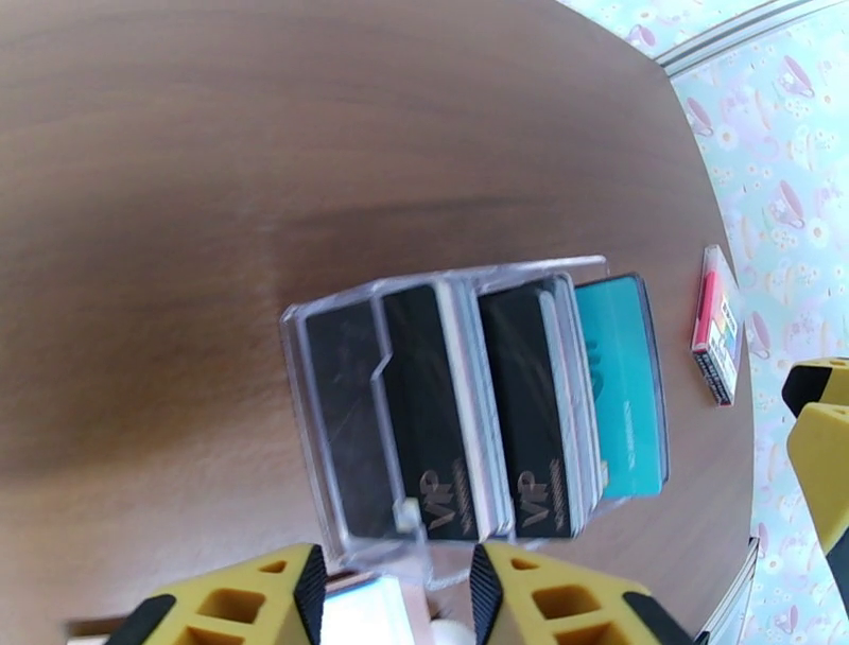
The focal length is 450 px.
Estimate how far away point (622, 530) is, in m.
0.252
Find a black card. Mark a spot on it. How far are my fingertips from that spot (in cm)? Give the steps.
Where the fingertips would meet: at (417, 553), depth ≈ 9.0 cm
Black card: at (419, 384), depth ≈ 13.9 cm
Ahead = object depth - fingertip depth = 13.9 - 9.0 = 4.9 cm
Right of the fingertips ≈ 0.2 cm
Down from the fingertips ≈ -3.3 cm
Straight-line distance = sqrt(ahead^2 + right^2 + down^2) = sqrt(4.9^2 + 0.2^2 + (-3.3)^2) = 5.9 cm
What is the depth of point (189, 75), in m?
0.155
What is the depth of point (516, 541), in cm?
14.3
